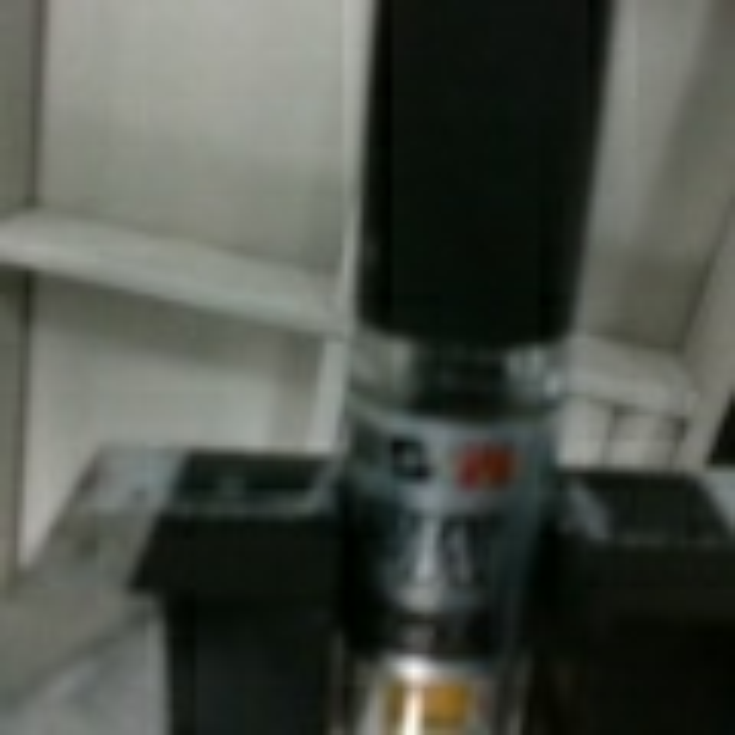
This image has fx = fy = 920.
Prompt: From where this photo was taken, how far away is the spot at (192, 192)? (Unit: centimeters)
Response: I'd say 14.8 cm.

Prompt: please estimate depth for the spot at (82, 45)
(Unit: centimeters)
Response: 14.3 cm or so.

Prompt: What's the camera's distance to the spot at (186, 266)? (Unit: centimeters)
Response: Somewhere near 14.0 cm.

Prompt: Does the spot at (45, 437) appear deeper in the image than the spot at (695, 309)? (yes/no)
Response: Yes.

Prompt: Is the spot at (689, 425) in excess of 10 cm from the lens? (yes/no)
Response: Yes.

